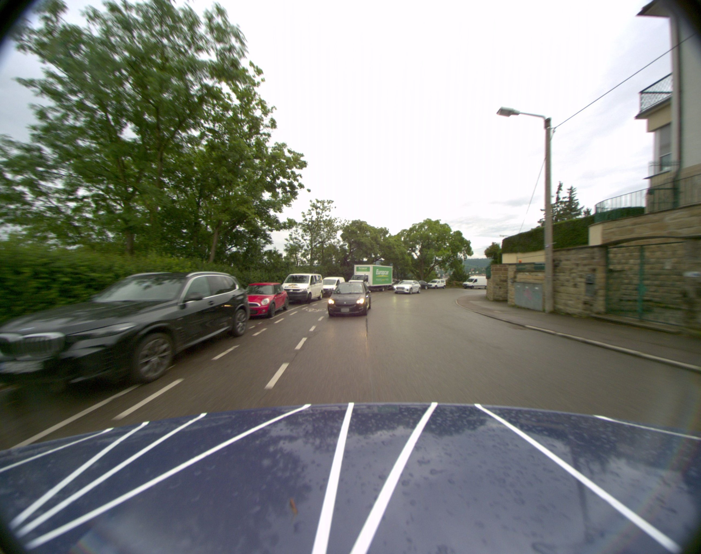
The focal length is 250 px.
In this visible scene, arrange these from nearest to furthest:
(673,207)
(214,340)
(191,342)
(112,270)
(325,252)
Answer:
(191,342)
(214,340)
(112,270)
(673,207)
(325,252)

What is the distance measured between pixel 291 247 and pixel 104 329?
87.4ft

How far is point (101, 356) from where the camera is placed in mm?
3176

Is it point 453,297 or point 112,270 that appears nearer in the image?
point 112,270

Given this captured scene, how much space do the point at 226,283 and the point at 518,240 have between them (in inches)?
967

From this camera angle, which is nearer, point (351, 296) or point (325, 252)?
point (351, 296)

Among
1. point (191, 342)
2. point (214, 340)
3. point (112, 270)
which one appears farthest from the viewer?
point (112, 270)

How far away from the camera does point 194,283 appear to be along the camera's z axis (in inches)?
213

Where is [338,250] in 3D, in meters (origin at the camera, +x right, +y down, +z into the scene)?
(-1.88, -4.14, 35.08)

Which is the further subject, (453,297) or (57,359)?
(453,297)

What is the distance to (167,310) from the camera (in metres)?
4.44

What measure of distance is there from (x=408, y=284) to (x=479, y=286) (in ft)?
92.7

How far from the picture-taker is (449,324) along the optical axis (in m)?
9.20

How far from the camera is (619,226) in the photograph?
10.4 m

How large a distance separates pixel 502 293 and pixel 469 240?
3491cm

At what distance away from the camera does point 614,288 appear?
831 centimetres

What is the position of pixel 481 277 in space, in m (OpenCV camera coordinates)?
(26.27, -0.52, 49.98)

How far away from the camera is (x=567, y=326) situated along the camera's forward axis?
8.06 metres

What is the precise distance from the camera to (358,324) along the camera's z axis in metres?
8.99

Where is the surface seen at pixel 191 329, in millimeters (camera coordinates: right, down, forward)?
(-3113, 952, 4769)

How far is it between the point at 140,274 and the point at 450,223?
52653 mm

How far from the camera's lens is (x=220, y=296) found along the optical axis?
6.22 meters

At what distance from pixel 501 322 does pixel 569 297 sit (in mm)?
2642
